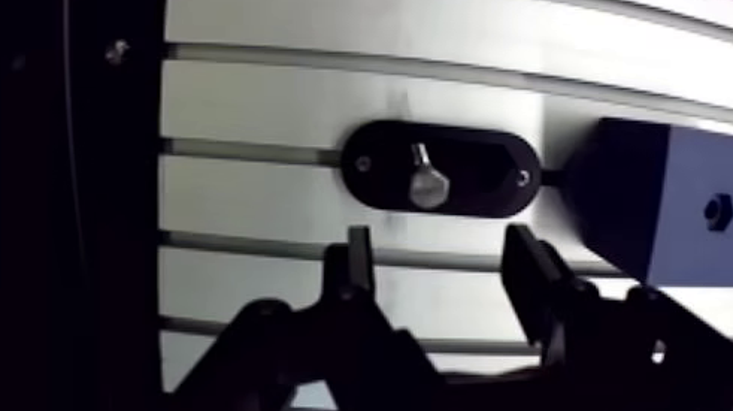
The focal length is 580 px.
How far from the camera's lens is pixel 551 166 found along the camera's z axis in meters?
0.30

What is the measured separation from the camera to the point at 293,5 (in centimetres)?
27.6

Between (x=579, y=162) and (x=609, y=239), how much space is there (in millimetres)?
45

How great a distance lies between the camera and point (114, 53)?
274 mm

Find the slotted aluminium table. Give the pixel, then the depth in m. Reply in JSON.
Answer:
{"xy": [305, 24], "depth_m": 0.278}

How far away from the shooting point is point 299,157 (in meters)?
0.30

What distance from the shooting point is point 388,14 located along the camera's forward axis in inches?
11.00

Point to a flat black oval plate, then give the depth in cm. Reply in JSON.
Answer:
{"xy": [485, 157], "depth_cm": 28.5}

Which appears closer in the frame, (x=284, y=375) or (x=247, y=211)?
(x=284, y=375)

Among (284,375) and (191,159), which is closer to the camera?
(284,375)

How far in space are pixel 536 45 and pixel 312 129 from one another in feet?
0.41

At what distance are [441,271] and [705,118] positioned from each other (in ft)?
0.62

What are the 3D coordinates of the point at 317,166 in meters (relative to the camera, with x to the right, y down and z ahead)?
(-0.025, -0.020, 0.292)

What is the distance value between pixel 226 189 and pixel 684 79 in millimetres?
268

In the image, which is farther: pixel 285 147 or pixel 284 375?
pixel 285 147

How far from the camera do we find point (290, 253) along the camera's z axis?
30.5 centimetres

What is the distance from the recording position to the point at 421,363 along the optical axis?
0.10 m

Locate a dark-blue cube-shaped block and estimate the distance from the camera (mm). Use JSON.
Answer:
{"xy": [672, 198], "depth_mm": 233}

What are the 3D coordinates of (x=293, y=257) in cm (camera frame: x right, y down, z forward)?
(-3.9, 2.8, 30.2)

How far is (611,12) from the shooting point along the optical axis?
0.948 ft
